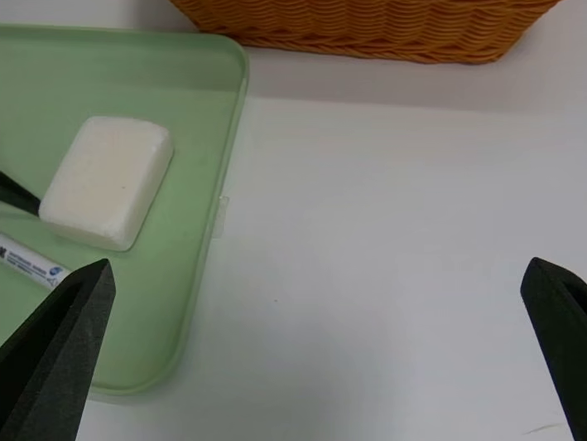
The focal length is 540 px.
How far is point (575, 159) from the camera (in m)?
0.34
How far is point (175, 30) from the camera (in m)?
0.41
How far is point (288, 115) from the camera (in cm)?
37.3
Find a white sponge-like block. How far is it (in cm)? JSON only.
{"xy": [98, 199], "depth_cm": 32.6}
